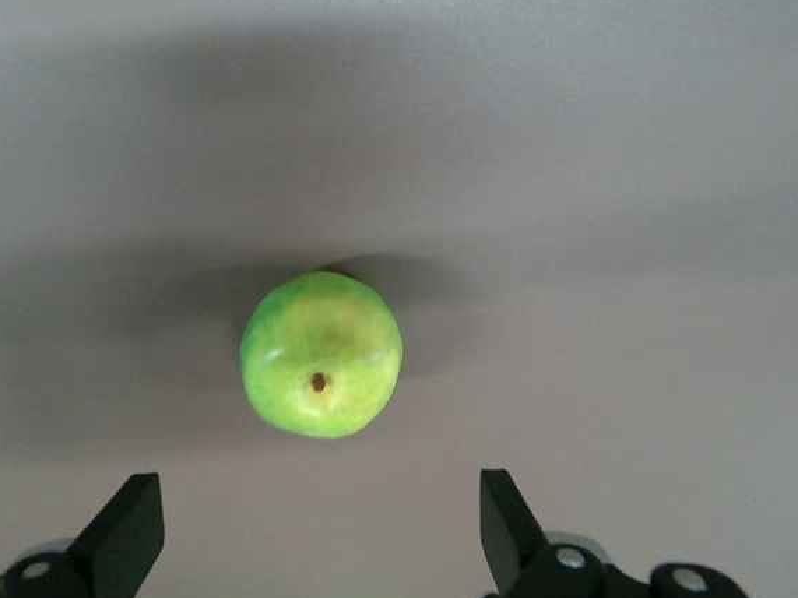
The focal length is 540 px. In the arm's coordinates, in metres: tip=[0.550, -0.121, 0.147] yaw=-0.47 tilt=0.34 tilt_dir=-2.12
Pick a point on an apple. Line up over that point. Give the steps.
Apple: at (320, 354)
Spot straight below the gripper: (337, 313)
Gap right in the picture: about -0.009 m
Gap up in the picture: about -0.016 m
Picture right, in the arm's axes = (cos(yaw), sin(yaw)) = (cos(-0.47), sin(-0.47)) = (0.892, -0.453)
Picture up, in the arm's axes = (-sin(yaw), cos(yaw)) = (0.453, 0.892)
Move = gap right * picture right + gap up * picture up = -0.009 * (0.892, -0.453) + (-0.016) * (0.453, 0.892) = (-0.015, -0.010) m
Goal = tip + move = (0.550, -0.121) + (-0.015, -0.010) = (0.535, -0.131) m
Distance to move = sqrt((-0.015)^2 + (-0.010)^2) = 0.018 m
Lined up to begin with (within 0.02 m)? 0.018 < 0.02, so yes
